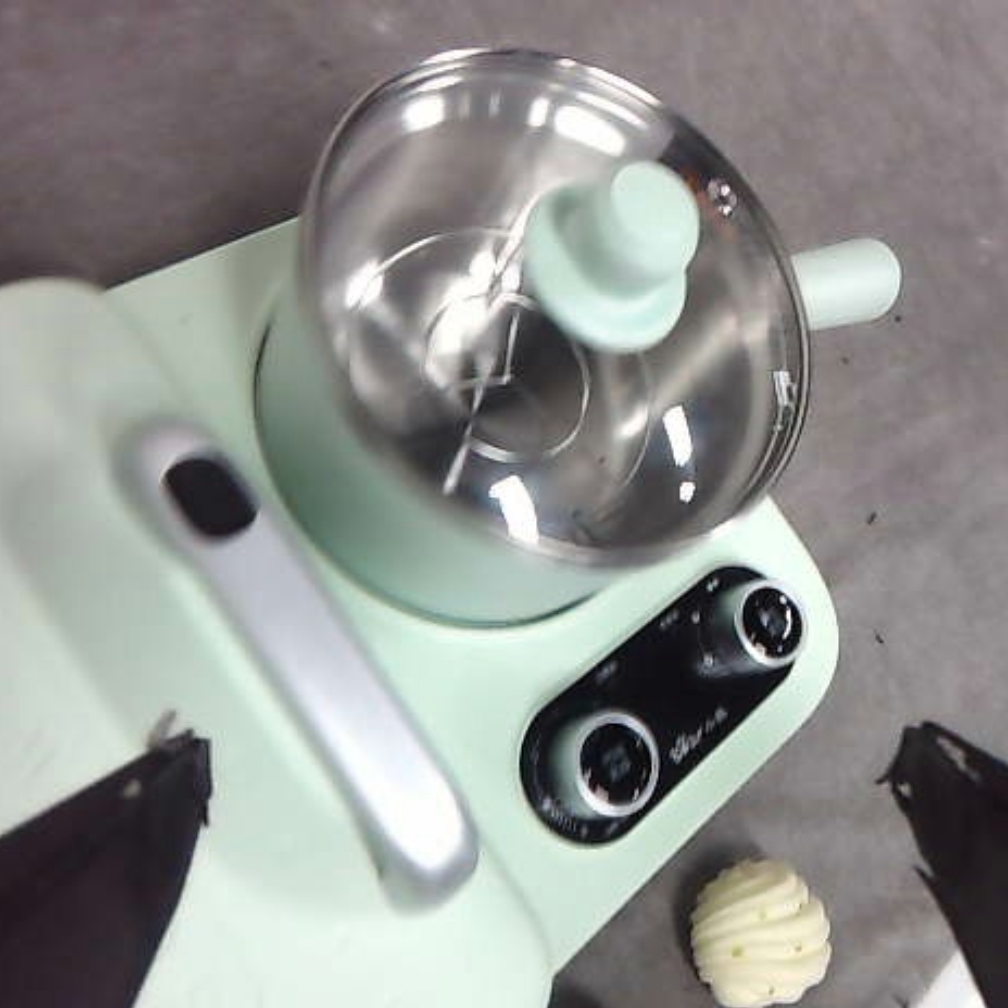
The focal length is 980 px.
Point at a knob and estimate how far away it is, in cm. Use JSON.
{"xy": [607, 759], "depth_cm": 31.9}
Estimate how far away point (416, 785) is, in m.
0.242
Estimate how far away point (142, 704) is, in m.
0.256
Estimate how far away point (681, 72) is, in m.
0.537
